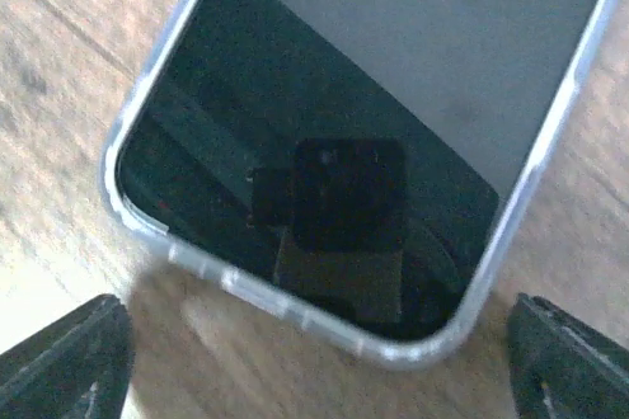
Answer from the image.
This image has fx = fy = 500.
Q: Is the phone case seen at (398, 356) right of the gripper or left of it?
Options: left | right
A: right
